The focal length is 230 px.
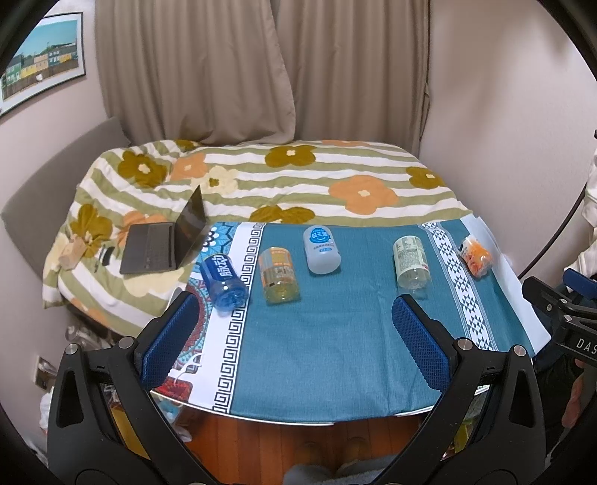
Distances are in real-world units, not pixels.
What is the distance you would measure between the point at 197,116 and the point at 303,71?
0.752m

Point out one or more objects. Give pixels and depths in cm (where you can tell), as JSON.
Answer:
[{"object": "blue cup", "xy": [223, 280], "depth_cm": 34.1}, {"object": "yellow-orange cup", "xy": [279, 274], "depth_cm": 35.6}, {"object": "green-label clear cup", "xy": [411, 263]}, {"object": "orange cup", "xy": [475, 256], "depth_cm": 37.7}, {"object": "teal cloth table", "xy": [317, 354], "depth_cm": 31.0}, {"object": "white-blue cup", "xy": [321, 250], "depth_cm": 39.1}]

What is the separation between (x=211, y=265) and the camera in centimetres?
36.4

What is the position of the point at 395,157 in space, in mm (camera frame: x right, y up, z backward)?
(566, 412, -1201)

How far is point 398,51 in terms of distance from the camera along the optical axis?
3.414 ft

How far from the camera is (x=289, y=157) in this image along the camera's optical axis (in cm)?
114.4

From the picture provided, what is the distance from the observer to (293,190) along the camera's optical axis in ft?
3.142

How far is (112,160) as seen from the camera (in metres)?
0.865

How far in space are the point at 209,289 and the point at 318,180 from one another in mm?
770

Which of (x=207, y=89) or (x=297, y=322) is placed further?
(x=207, y=89)

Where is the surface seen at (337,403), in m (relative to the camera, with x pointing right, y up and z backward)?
(0.056, -0.242, -0.247)

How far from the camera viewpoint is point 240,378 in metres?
0.279

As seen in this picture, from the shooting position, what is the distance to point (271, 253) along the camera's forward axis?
387 millimetres

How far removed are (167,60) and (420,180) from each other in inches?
63.72

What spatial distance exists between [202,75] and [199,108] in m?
0.232

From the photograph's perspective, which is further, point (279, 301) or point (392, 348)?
point (279, 301)

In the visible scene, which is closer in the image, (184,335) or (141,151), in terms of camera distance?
(184,335)

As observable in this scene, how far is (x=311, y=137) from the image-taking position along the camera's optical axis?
1.462 metres
